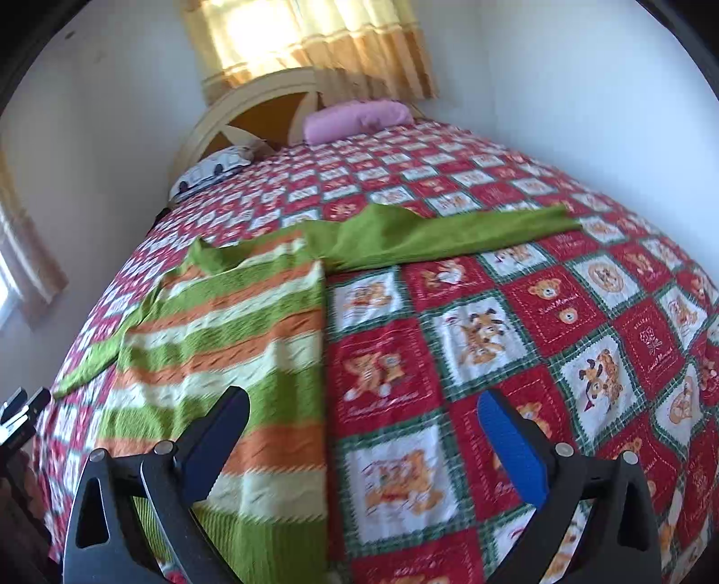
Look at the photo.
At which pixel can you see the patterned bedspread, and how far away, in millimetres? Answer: (494, 341), 237 millimetres
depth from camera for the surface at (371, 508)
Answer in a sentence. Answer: Looking through the camera, the surface at (371, 508) is about 164 millimetres away.
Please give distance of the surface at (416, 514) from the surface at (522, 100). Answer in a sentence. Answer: Taking depth into account, the surface at (416, 514) and the surface at (522, 100) are 2132 millimetres apart.
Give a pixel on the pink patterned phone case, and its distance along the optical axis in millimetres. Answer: I can't find the pink patterned phone case in this picture.
